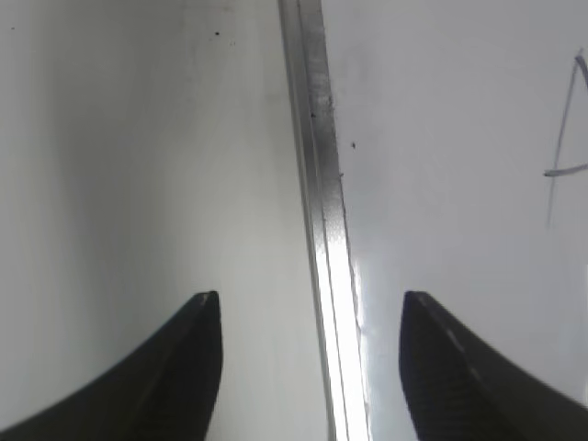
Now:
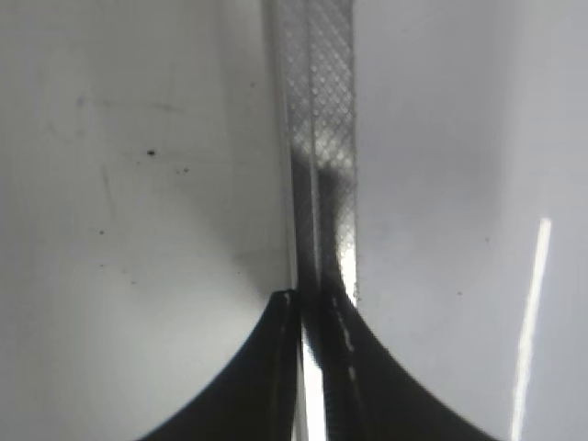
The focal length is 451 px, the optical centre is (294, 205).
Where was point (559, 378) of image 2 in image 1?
[480, 179]
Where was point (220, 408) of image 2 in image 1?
on the gripper
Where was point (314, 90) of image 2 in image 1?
out of view
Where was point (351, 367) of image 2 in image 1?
on the gripper
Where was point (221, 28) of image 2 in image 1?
out of view
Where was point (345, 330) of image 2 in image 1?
on the gripper
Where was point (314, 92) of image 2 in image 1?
out of view
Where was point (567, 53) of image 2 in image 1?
out of view
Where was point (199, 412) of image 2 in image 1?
on the gripper
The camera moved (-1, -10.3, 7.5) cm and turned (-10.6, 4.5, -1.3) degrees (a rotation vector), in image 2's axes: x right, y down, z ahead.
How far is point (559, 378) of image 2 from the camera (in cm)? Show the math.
In image 1: (480, 179)
Lens distortion: small
Without the rotation = (480, 179) rotated by (10.6, -4.5, 1.3) degrees = (446, 99)
Disparity in y = 99 - 378 = -279 px
Pixels from centre = 99 - 205 = -106 px
Depth = (focal length * move down - pixels from centre * move ahead) / disparity = (451 * (-10.3) - (-106) * 7.5) / (-279) = (-4645.3 - (-795)) / (-279) = -3850.3 / (-279) = 13.8 cm
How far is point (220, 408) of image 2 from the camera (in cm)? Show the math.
In image 1: it moves with the camera, so can't triangulate
Depth by eye ≈ 6.9 cm
